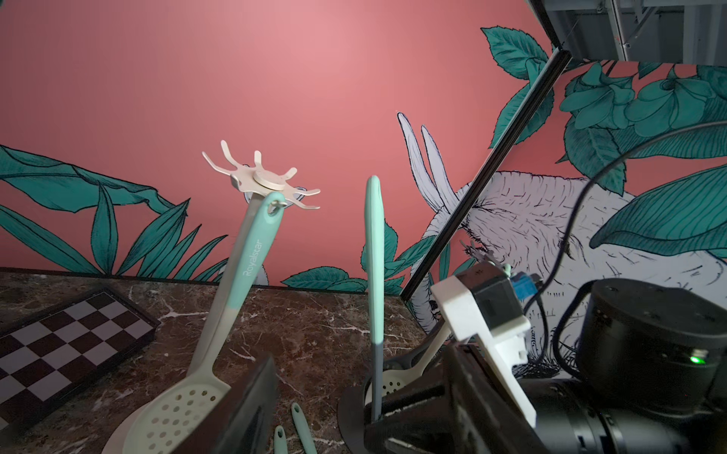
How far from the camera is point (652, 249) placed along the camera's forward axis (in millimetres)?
580

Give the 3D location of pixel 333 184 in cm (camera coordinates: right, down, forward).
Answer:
(-6.5, -9.0, 69.2)

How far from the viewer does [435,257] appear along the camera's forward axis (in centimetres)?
102.1

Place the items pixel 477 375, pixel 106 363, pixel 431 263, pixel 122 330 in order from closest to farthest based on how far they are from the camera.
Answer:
pixel 477 375 < pixel 106 363 < pixel 122 330 < pixel 431 263

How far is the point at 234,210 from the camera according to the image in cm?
59.8

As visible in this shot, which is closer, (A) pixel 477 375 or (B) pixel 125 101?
(A) pixel 477 375

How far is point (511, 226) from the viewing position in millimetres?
831

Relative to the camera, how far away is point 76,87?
389 mm

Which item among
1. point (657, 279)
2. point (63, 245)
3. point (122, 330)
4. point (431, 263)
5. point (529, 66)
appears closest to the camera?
point (122, 330)

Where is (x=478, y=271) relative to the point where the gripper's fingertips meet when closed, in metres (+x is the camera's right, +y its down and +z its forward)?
(0.080, -0.019, 0.073)

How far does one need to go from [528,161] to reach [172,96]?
37.79 inches

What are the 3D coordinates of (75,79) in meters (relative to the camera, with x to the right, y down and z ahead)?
(-0.427, -0.200, 0.385)

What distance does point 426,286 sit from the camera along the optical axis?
104.0 centimetres

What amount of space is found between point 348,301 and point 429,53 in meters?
0.701

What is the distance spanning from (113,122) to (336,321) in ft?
2.055

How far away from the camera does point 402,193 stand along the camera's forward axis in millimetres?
824

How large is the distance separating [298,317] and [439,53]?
734mm

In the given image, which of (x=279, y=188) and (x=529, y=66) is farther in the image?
(x=529, y=66)

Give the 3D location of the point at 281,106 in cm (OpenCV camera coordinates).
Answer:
(-15.9, -22.5, 54.0)

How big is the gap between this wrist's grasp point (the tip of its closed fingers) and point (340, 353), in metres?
0.605

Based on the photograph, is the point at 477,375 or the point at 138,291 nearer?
the point at 477,375

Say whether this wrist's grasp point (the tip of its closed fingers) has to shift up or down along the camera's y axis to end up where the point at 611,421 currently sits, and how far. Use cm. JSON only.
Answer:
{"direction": "down", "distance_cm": 7.0}

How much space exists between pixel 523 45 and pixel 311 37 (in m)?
0.634

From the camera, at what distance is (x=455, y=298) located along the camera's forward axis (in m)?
0.158

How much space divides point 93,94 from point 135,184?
0.147 m

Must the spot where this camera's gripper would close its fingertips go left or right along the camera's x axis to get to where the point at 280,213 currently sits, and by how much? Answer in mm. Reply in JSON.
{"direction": "left", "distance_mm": 60}

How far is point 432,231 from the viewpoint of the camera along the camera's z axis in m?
0.979
